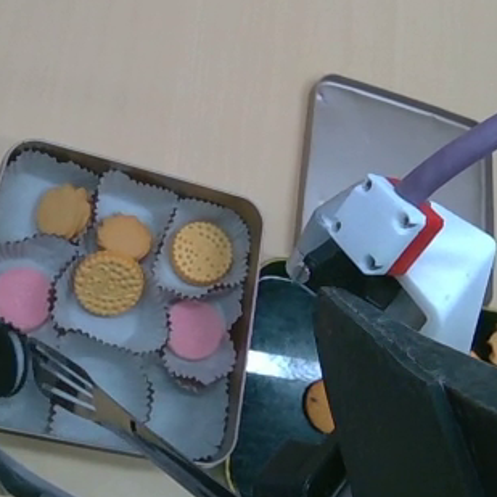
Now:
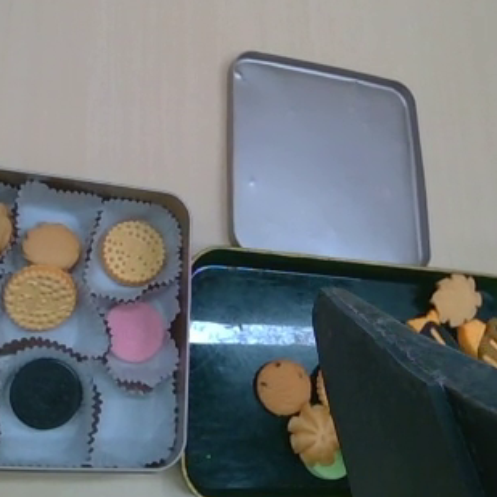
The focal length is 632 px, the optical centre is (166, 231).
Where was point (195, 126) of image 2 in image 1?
[273, 140]
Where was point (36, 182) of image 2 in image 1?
[118, 172]
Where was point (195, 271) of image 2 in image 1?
[260, 278]
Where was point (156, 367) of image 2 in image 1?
[212, 366]
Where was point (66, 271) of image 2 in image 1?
[137, 260]
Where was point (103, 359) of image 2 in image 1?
[160, 352]
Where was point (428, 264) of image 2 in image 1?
[490, 304]
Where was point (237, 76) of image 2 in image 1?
[318, 97]
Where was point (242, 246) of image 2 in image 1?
hidden
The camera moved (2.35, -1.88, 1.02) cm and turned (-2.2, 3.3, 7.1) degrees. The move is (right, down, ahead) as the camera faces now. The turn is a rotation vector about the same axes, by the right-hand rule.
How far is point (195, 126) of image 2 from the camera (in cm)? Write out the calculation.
In image 1: (273, 140)
Lens distortion: small
Corrected for the turn = (273, 140) rotated by (2.2, -3.3, -7.1) degrees = (223, 106)
Parallax in x = 223 - 195 = 28 px
Pixels from centre = 223 - 166 = 57 px
Depth = (focal length · move right - pixels from centre · move ahead) / parallax = (632 · 2.35 - 57 · 1.02) / 28 = (1485.2 - 58.14) / 28 = 1427.06 / 28 = 51.0 cm
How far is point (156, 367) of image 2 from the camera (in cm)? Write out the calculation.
In image 1: (212, 366)
Lens distortion: small
Corrected for the turn = (212, 366) rotated by (2.2, -3.3, -7.1) degrees = (190, 336)
Parallax in x = 190 - 156 = 34 px
Pixels from centre = 190 - 166 = 24 px
Depth = (focal length · move right - pixels from centre · move ahead) / parallax = (632 · 2.35 - 24 · 1.02) / 34 = (1485.2 - 24.48) / 34 = 1460.72 / 34 = 43.0 cm
